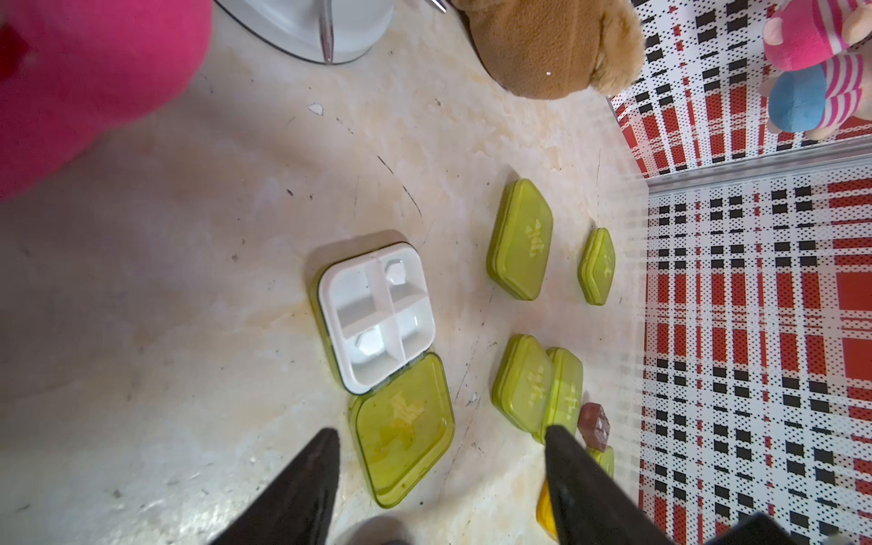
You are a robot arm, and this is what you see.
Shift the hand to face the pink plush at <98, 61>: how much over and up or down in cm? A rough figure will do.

left by 8; up by 10

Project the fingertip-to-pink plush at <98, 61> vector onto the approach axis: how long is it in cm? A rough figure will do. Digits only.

2

